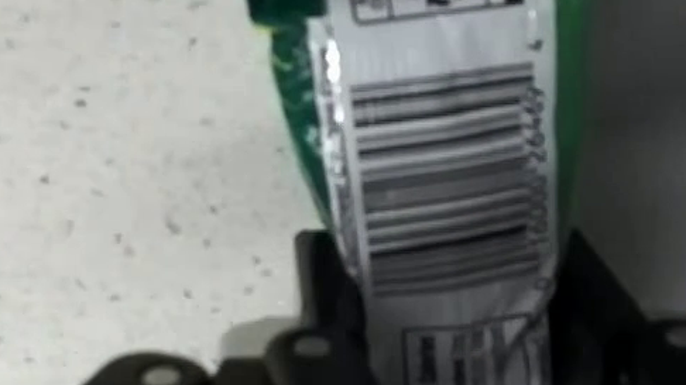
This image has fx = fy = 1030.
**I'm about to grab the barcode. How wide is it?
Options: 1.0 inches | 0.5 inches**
1.0 inches

